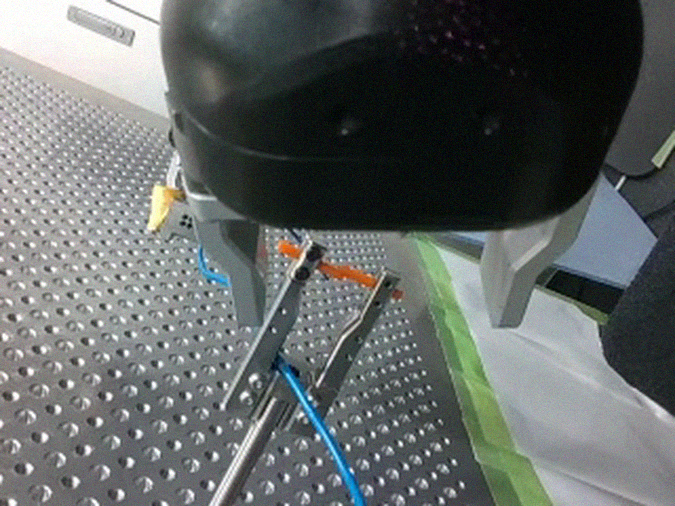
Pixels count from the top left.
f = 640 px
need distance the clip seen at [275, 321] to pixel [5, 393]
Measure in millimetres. 188
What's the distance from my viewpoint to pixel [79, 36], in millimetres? 1016
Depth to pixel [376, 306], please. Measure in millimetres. 190
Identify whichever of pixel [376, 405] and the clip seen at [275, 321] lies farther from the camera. pixel [376, 405]
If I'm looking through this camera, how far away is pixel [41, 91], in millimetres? 673
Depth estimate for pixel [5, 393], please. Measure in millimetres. 304
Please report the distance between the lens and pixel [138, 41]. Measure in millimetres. 1123
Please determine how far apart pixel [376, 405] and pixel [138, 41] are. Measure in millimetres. 911
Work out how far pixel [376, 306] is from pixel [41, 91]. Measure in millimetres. 608
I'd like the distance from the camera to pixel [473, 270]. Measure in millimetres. 829
